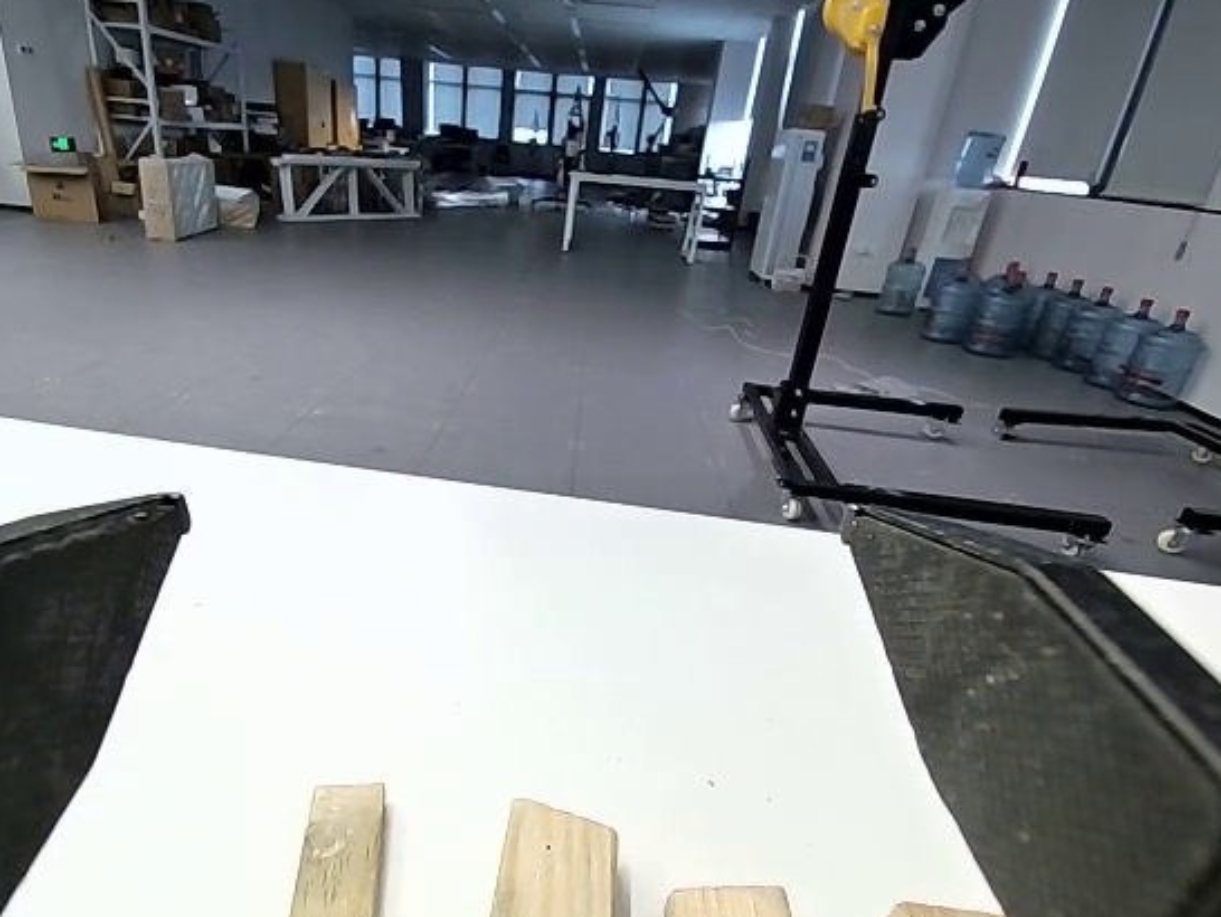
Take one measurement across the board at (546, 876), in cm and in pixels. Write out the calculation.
True size ~ 3.5 cm
Edges: (499, 875), (613, 879)
Size in the image = sqrt((613 - 499)**2 + (879 - 875)**2) = 114 px
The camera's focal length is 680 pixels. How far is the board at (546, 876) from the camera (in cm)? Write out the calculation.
Distance = focal length * true size / size in the image = 680 * 3.5 / 114 = 20.9 cm
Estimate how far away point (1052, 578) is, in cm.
6.1
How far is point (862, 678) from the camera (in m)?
0.330
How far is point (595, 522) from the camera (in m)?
0.442
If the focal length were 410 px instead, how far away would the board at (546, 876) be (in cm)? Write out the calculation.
Distance = focal length * true size / size in the image = 410 * 3.5 / 114 = 12.6 cm
